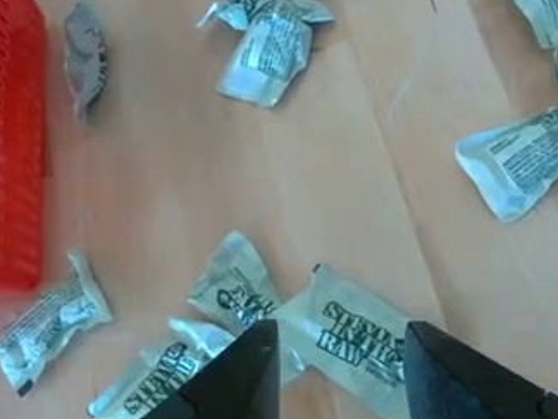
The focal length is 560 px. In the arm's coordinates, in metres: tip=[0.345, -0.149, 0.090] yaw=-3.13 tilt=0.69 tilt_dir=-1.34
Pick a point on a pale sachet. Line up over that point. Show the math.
Pale sachet: pixel (343, 328)
Where the gripper would land: (365, 379)
Error right in the picture ≈ -0.006 m
Error up in the picture ≈ 0.016 m
Picture right, in the arm's axes = (cos(yaw), sin(yaw)) = (cos(-3.13), sin(-3.13)) = (-1.000, -0.012)
Picture up, in the arm's axes = (-sin(yaw), cos(yaw)) = (0.012, -1.000)
Move = error right · picture right + error up · picture up = -0.006 · (-1.000, -0.012) + 0.016 · (0.012, -1.000) = (0.006, -0.016) m
New position = tip + move = (0.345, -0.149) + (0.006, -0.016) = (0.351, -0.165) m
Distance to move = √(0.006² + (-0.016)²) = 0.017 m
Already lined up (within 0.02 m)? 0.017 < 0.02, so yes
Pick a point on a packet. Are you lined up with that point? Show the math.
Packet: pixel (515, 157)
Where the gripper would land: (365, 379)
Error right in the picture ≈ 0.053 m
Error up in the picture ≈ 0.068 m
Picture right, in the arm's axes = (cos(yaw), sin(yaw)) = (cos(-3.13), sin(-3.13)) = (-1.000, -0.012)
Picture up, in the arm's axes = (-sin(yaw), cos(yaw)) = (0.012, -1.000)
Move = error right · picture right + error up · picture up = 0.053 · (-1.000, -0.012) + 0.068 · (0.012, -1.000) = (-0.052, -0.069) m
New position = tip + move = (0.345, -0.149) + (-0.052, -0.069) = (0.293, -0.218) m
Distance to move = √((-0.052)² + (-0.069)²) = 0.086 m
Lined up (within 0.02 m)? 0.086 ≥ 0.02, so no
